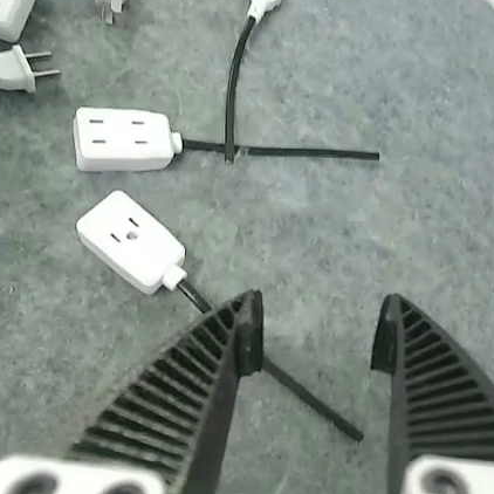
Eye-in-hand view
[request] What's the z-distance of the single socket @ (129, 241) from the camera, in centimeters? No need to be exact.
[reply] 26 cm.
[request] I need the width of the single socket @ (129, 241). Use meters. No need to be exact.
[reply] 0.03 m.
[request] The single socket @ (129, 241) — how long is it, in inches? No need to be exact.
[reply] 2 in.
